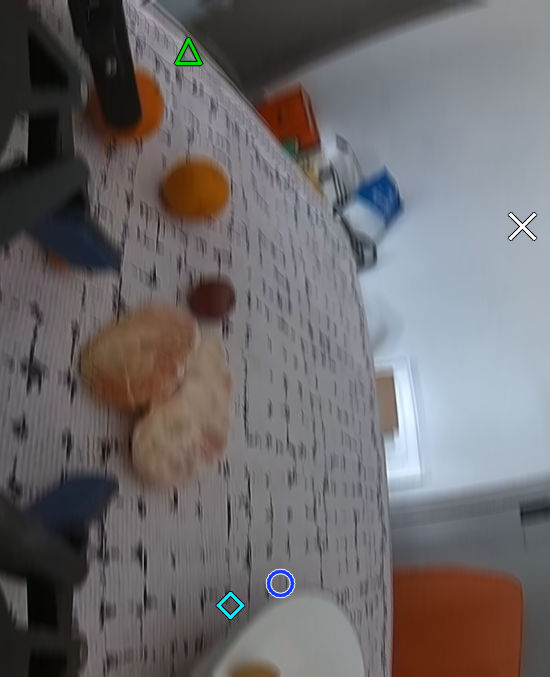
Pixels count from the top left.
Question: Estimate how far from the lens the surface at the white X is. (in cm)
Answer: 168.3 centimeters

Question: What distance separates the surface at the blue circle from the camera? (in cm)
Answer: 24.6 centimeters

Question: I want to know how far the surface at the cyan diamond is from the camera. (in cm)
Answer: 20.3 centimeters

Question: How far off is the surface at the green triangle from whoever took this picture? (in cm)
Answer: 33.1 centimeters

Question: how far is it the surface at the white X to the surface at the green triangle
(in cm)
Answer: 176.8 centimeters

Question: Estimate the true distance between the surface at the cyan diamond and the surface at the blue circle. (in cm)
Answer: 5.2 centimeters

